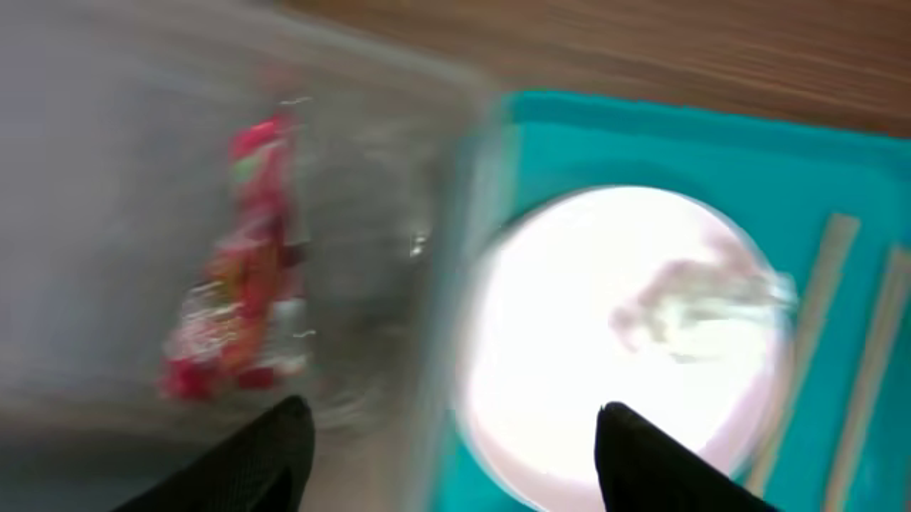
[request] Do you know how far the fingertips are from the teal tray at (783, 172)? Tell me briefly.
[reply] Looks like 0.274 m.
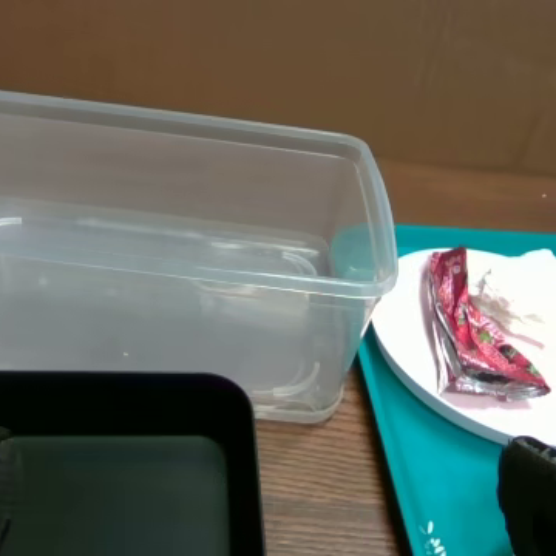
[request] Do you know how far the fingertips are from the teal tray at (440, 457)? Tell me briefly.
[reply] Looks like 0.218 m.
